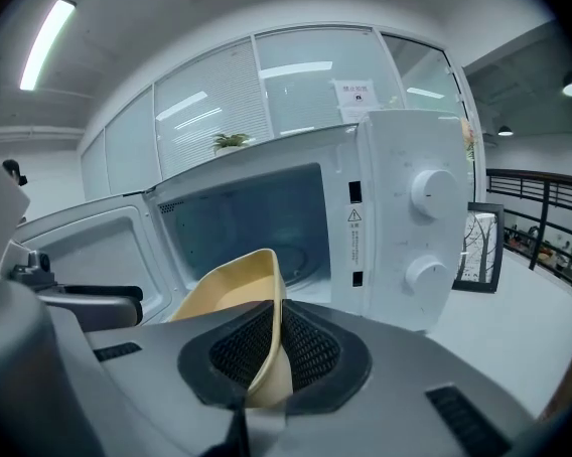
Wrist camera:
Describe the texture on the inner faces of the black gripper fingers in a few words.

A fine raised grid

Tell me the distance from the camera to the spot at pixel x=316, y=206. Answer in inches. Round it.

16

how far is it the spot at pixel x=226, y=170 to the container @ x=237, y=283
Answer in inches. Round it.

6

What's the camera depth reading for the container @ x=237, y=283, in inches? Round it.

8

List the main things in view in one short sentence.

In view are an open white microwave, a yellow container held in a gripper, a framed picture, a green plant, windows, a railing and ceiling lights.

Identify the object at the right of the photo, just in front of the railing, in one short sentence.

It is a dark-framed picture showing bare trees.

How far would I have to move to get from the spot at pixel x=316, y=206 to the spot at pixel x=222, y=233 in a straight line, in inches? Round it.

11

